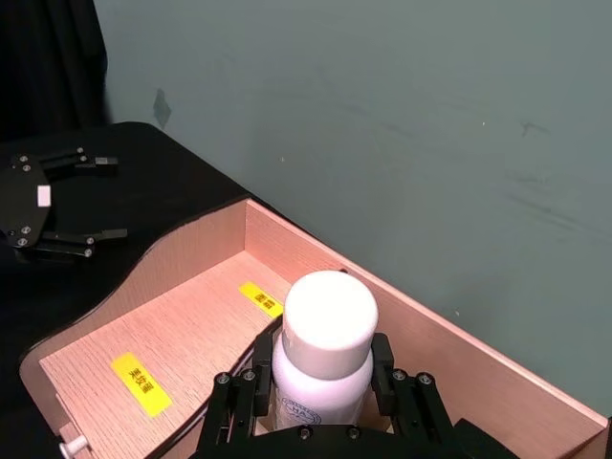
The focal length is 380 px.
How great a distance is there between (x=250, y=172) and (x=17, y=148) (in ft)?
1.291

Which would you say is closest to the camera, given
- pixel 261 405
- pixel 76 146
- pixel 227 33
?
pixel 261 405

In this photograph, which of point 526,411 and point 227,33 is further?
point 227,33

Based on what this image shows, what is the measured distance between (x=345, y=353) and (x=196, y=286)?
20.3cm

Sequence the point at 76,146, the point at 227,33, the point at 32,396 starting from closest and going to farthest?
the point at 32,396
the point at 227,33
the point at 76,146

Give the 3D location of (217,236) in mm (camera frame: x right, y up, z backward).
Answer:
(-70, -6, -308)

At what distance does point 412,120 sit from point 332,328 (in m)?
0.292

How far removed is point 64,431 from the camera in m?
0.273

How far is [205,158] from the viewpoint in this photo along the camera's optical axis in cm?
66.6

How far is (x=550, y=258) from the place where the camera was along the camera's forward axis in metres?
0.320

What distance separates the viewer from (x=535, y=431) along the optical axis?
0.210 m

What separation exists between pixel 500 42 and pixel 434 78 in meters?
0.059

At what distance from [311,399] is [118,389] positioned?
0.149 metres

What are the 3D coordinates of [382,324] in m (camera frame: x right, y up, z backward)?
(0.054, -0.066, -0.261)

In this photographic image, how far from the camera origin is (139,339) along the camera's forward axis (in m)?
0.254

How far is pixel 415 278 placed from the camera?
0.432 metres

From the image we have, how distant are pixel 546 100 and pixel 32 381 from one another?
1.336ft

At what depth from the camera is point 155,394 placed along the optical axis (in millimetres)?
226

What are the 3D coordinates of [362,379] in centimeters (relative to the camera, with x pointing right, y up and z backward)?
(2.2, -5.6, -14.1)

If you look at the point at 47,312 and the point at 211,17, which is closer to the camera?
the point at 47,312

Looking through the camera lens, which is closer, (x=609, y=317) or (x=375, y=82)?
(x=609, y=317)

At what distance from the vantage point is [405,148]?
0.380 metres

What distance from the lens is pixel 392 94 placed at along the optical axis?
369 millimetres
